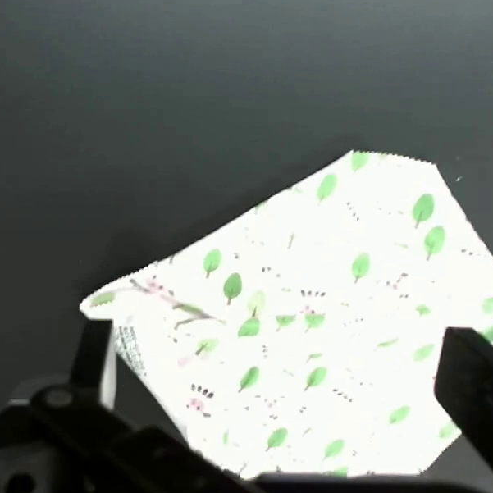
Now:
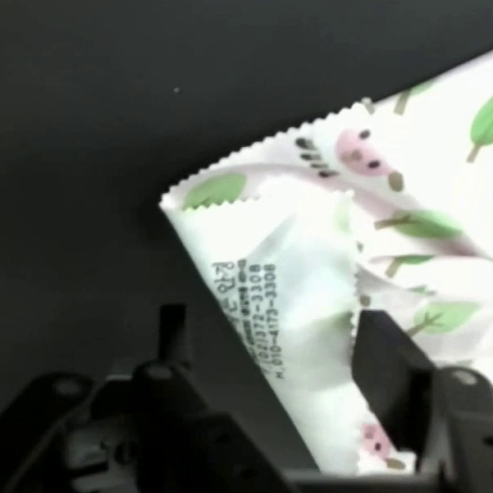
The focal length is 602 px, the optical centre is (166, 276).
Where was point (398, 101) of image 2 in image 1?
[170, 258]
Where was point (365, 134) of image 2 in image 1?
[154, 276]
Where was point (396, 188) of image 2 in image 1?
[172, 295]
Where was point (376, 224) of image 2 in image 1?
[172, 307]
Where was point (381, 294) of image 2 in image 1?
[177, 338]
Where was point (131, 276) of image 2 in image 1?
[69, 341]
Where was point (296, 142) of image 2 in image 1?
[130, 280]
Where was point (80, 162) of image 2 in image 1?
[41, 294]
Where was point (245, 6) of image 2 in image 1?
[102, 229]
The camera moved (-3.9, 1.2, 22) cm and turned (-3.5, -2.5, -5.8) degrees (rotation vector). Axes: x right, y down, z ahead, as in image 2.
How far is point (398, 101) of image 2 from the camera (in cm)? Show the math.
Same point in image 1: (170, 258)
Lens distortion: small
Without the rotation = (170, 258) rotated by (3.5, 2.5, 5.8) degrees = (200, 223)
Shift in x = 200 − 398 = -198 px
Pixels from centre = 200 − 166 = 34 px
Depth = (focal length × move right − pixels from centre × move ahead) / shift = (602 × (-3.9) − 34 × 22) / (-198) = (-2347.8 − 748) / (-198) = -3095.8 / (-198) = 15.6 cm
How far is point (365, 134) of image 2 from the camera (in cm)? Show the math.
Same point in image 1: (154, 276)
Lens distortion: small
Without the rotation = (154, 276) rotated by (3.5, 2.5, 5.8) degrees = (182, 239)
Shift in x = 182 − 365 = -183 px
Pixels from centre = 182 − 166 = 16 px
Depth = (focal length × move right − pixels from centre × move ahead) / shift = (602 × (-3.9) − 16 × 22) / (-183) = (-2347.8 − 352) / (-183) = -2699.8 / (-183) = 14.8 cm
